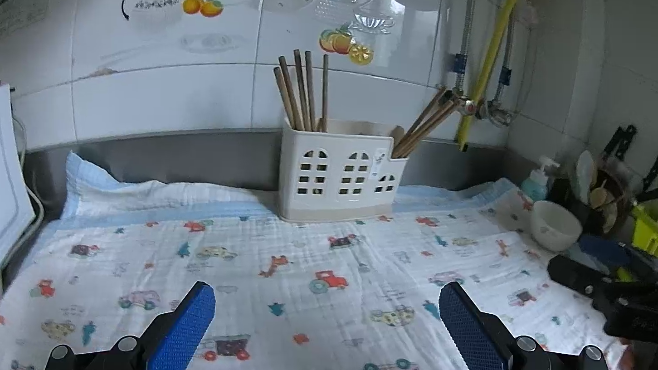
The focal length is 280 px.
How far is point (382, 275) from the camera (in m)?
0.336
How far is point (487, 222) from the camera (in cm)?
49.1
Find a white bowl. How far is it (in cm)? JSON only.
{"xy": [552, 216], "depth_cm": 46.1}
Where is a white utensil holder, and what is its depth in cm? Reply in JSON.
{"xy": [338, 175], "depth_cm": 39.2}
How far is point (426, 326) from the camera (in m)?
0.268
